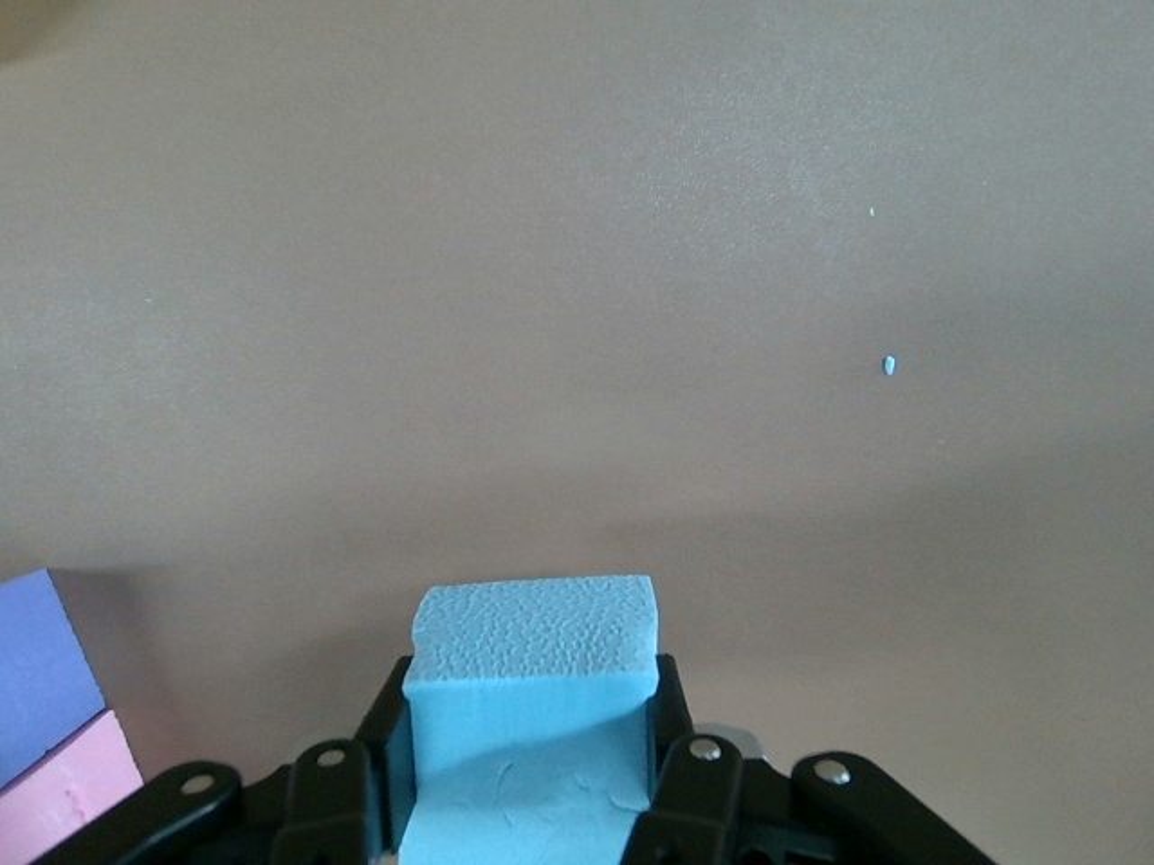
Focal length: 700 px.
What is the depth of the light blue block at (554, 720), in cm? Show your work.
Physical span ≈ 4.5 cm
Endpoints: (413, 720), (644, 720)
Span in the image = 644 - 413 = 231 px
Depth = focal length · physical span / span in the image = 700 · 4.5 / 231 = 13.6 cm
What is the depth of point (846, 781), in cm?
10.3
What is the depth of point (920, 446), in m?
0.256
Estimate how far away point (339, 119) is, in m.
0.240
